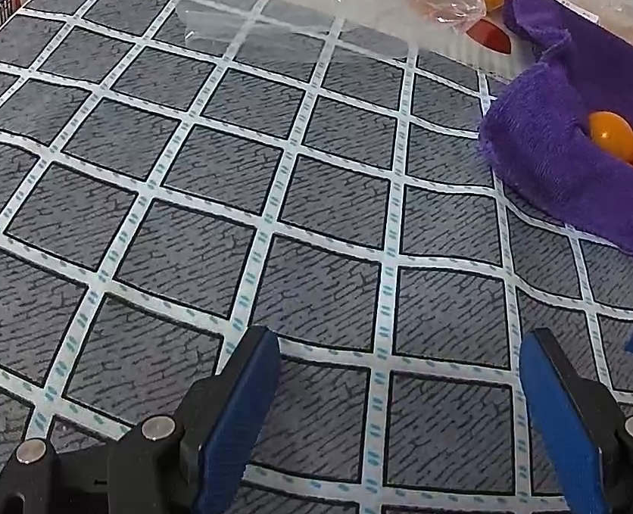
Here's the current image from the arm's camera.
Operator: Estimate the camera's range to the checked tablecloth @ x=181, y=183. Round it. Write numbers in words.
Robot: Fifteen centimetres
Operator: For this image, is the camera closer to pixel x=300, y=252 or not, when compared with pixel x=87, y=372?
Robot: No
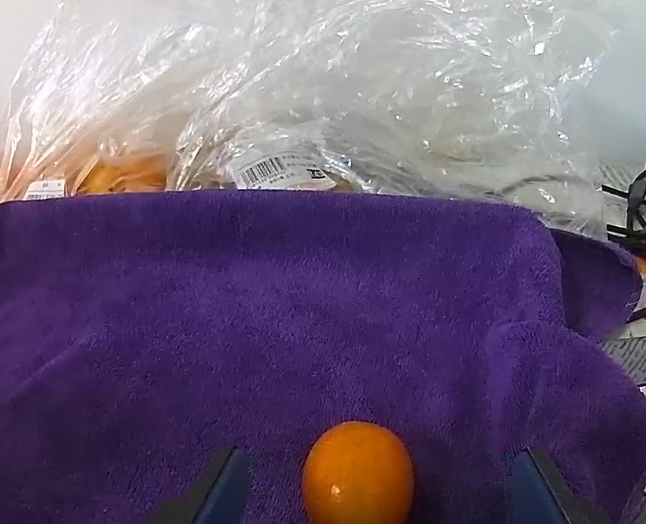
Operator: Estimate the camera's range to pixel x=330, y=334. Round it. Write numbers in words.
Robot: Nineteen centimetres
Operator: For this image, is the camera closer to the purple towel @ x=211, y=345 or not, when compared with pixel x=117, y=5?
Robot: Yes
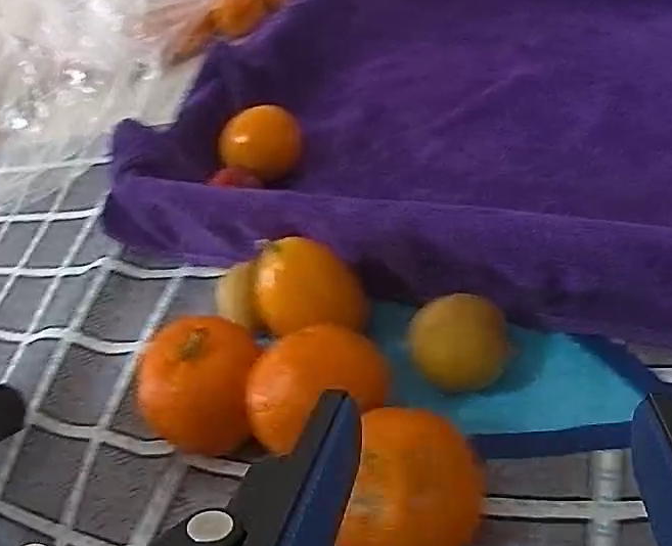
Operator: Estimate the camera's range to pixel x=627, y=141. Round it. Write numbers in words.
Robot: Twenty-one centimetres
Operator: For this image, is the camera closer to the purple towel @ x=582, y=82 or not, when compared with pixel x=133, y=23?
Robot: Yes
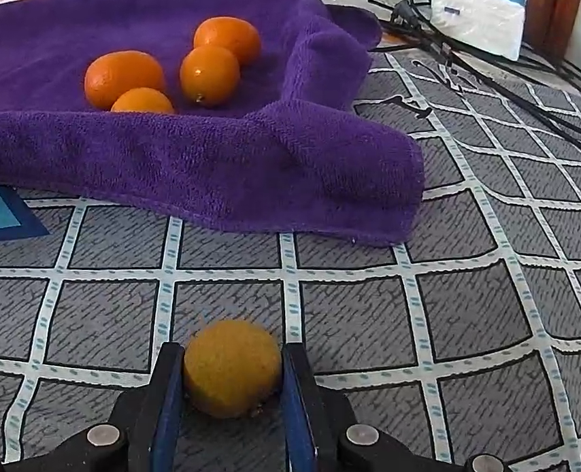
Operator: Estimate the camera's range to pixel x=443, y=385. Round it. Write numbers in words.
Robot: Twelve centimetres
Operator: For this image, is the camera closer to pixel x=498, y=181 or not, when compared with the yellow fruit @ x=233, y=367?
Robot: No
